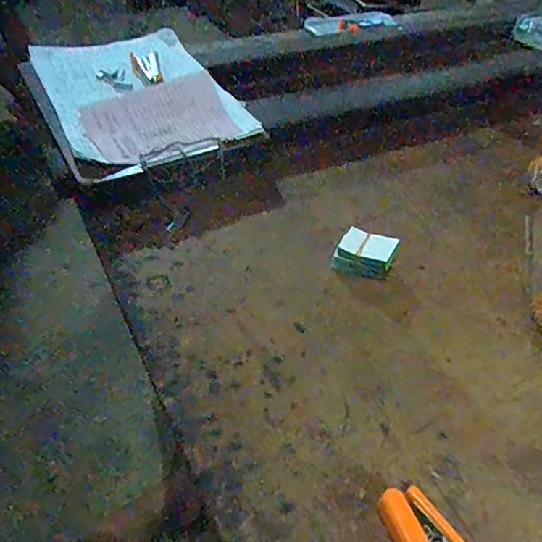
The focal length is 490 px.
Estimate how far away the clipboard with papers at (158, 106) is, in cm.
66.4
